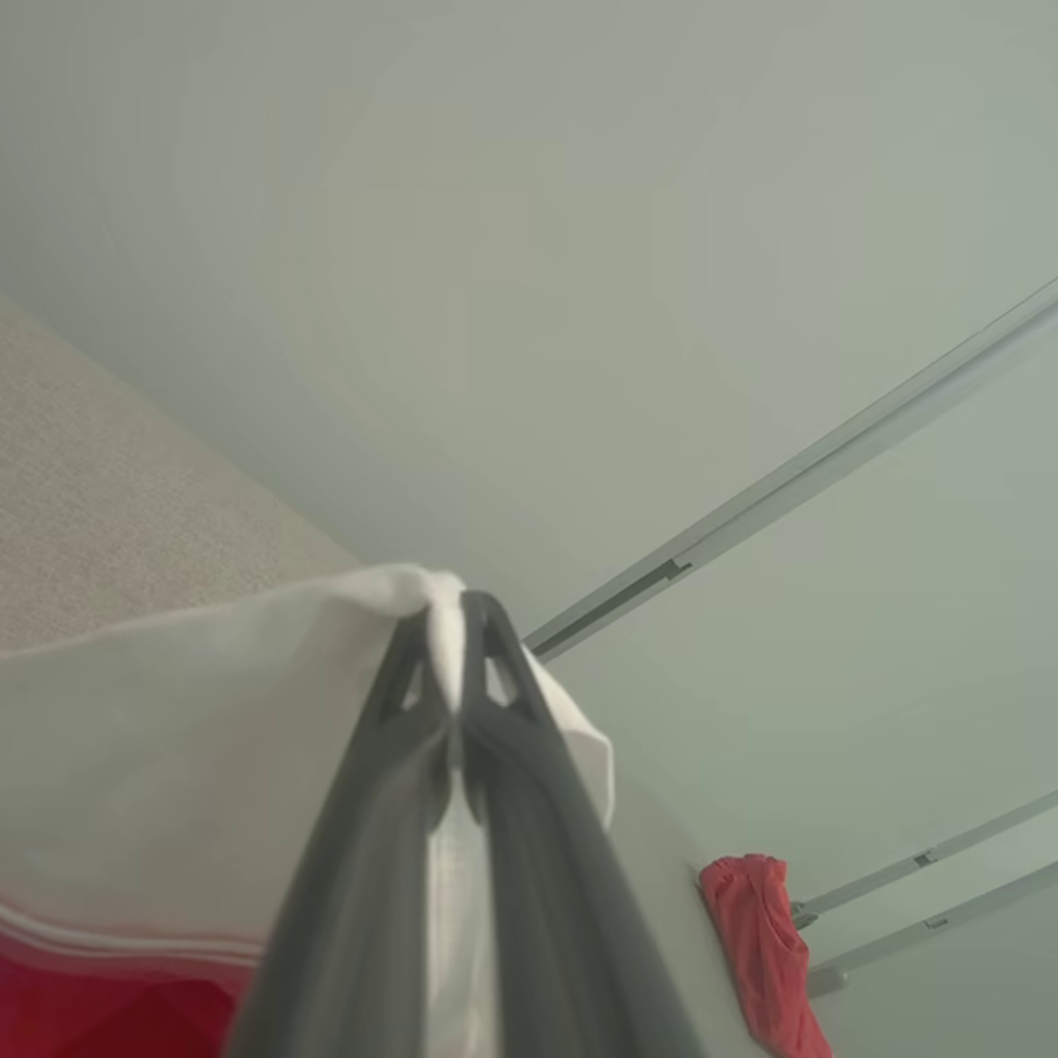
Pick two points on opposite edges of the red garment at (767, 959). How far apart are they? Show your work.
True size ≈ 6.0 cm
Endpoints: (734, 969), (808, 949)
Size in the image = √((808 − 734)² + (969 − 949)²) = 77 px
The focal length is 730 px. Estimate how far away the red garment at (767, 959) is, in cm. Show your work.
Depth = focal length × true size / size in the image = 730 × 6.0 / 77 = 56.9 cm
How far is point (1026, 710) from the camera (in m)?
1.14
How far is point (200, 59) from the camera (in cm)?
54.3
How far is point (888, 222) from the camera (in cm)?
66.7
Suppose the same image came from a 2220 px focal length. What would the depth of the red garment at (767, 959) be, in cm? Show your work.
Depth = focal length × true size / size in the image = 2220 × 6.0 / 77 = 173.0 cm
